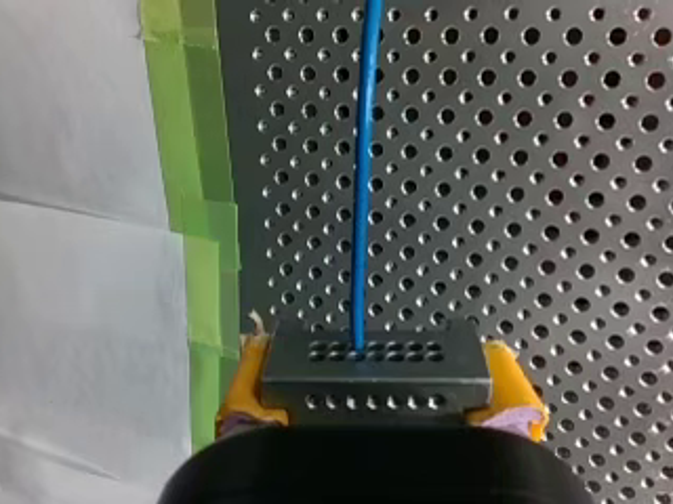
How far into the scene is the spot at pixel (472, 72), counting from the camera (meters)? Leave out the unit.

0.330

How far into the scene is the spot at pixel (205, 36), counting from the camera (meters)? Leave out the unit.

0.376

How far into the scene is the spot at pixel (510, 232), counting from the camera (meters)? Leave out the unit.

0.353

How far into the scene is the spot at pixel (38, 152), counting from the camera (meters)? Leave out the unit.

0.453

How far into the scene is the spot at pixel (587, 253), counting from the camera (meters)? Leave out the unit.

0.338

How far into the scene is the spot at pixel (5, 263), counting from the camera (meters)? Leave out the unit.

0.508

